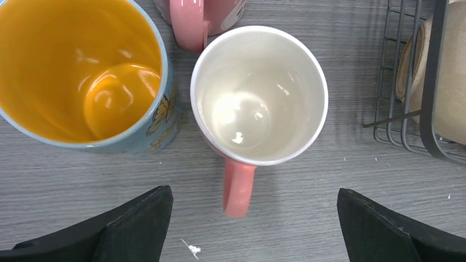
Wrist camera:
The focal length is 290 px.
[request] What distance is the pink mug at (259,92) from the robot's fingertips?
[reply] 125 millimetres.
